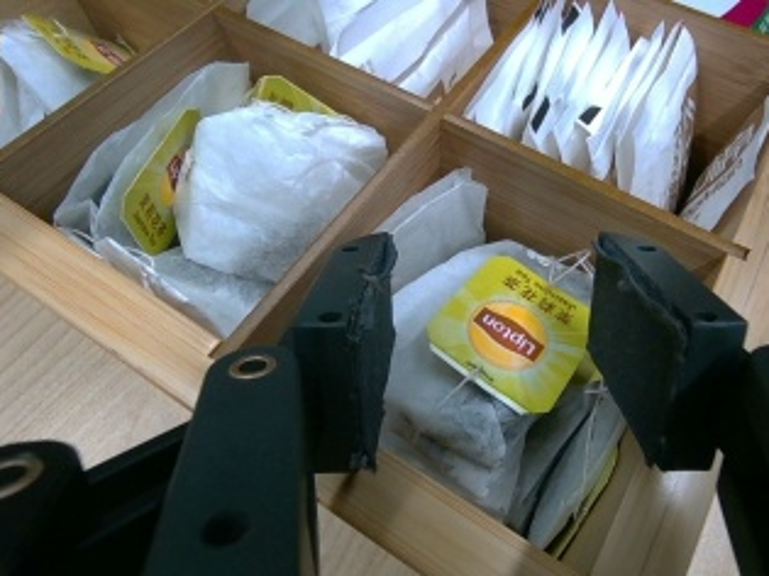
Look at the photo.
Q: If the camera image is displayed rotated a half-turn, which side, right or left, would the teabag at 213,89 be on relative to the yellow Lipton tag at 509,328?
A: right
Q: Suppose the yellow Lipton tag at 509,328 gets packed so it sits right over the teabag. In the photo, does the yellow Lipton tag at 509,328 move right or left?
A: left
